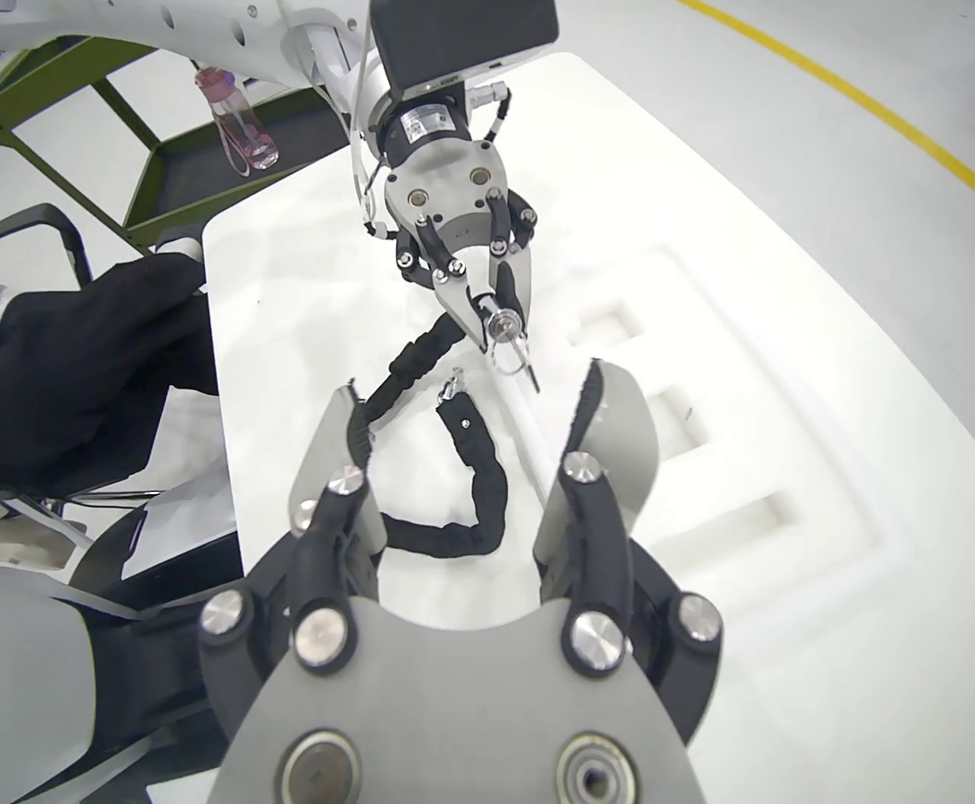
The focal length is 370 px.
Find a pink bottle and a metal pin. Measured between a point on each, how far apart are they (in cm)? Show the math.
Pink bottle: pixel (234, 121), depth ≈ 76.2 cm
Metal pin: pixel (456, 382), depth ≈ 34.3 cm
Gap across the image ≈ 78.7 cm
Depth gap = 76.2 - 34.3 = 41.9 cm
Total distance = √(gap across the image² + depth gap²) = √(78.7² + 41.9²) = 89.2 cm
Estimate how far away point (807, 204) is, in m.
1.022
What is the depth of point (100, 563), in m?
0.592
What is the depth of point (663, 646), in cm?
6.4
